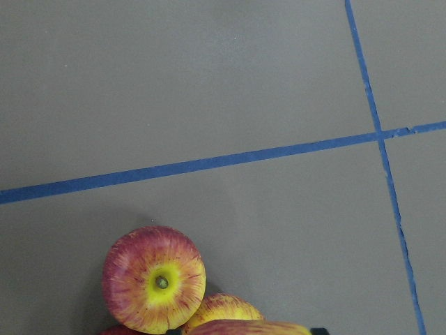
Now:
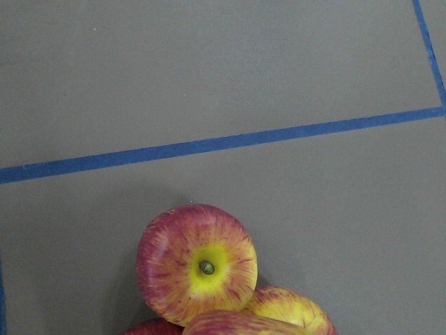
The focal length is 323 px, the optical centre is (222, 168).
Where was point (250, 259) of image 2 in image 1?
[199, 275]
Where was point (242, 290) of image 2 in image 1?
[191, 301]
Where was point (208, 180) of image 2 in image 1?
[168, 201]
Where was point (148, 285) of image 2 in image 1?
[111, 299]
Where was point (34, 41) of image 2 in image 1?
[8, 76]
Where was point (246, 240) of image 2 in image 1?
[196, 258]
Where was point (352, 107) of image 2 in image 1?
[297, 134]
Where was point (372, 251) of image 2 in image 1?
[310, 259]
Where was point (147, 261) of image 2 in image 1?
[110, 279]
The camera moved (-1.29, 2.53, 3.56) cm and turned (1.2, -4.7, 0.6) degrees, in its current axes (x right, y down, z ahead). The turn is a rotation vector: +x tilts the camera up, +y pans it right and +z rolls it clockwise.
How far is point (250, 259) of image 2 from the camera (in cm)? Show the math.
Same point in image 1: (199, 275)
Lens distortion: small
With the camera's turn undone = (199, 275) rotated by (-1.2, 4.7, -0.6) degrees = (227, 282)
Disparity in x = 227 − 250 = -23 px
Pixels from centre = 227 − 222 = 5 px
Depth = (focal length × move right − pixels from centre × move ahead) ÷ disparity = (323 × (-1.29) − 5 × 3.56) ÷ (-23) = (-416.67 − 17.8) ÷ (-23) = -434.47 ÷ (-23) = 18.9 cm
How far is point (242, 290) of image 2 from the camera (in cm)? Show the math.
Same point in image 1: (191, 301)
Lens distortion: small
With the camera's turn undone = (191, 301) rotated by (-1.2, 4.7, -0.6) degrees = (219, 309)
Disparity in x = 219 − 242 = -23 px
Pixels from centre = 219 − 222 = -3 px
Depth = (focal length × move right − pixels from centre × move ahead) ÷ disparity = (323 × (-1.29) − (-3) × 3.56) ÷ (-23) = (-416.67 − (-10.68)) ÷ (-23) = -405.99 ÷ (-23) = 17.7 cm
